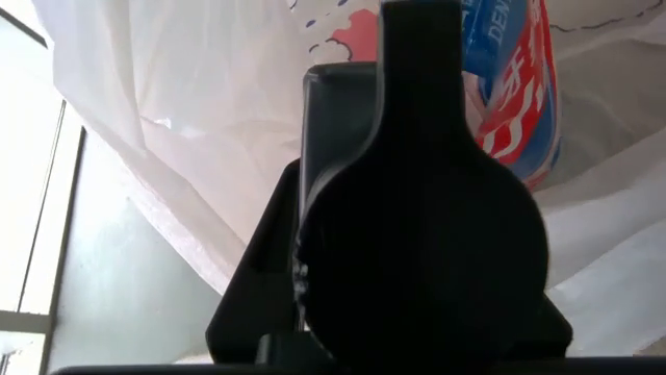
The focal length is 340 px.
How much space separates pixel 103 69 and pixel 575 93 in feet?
0.824

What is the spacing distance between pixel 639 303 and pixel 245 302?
0.136 metres

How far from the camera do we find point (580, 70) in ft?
0.710

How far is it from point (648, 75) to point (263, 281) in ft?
0.811

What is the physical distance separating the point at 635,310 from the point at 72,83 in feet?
0.671

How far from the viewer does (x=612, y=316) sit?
4.96 inches

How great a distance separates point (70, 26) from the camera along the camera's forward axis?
0.344 ft

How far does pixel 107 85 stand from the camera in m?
0.112

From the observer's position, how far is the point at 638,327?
11.8 centimetres

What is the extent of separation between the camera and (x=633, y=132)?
18.8cm

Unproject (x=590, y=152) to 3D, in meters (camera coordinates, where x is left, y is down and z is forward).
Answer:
(-0.150, -0.019, 0.195)

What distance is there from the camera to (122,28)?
0.112 meters

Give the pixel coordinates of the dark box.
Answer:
(335, 115)

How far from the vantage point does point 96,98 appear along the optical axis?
0.111 metres

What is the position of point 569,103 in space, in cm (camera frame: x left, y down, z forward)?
(-15.1, -5.2, 21.4)
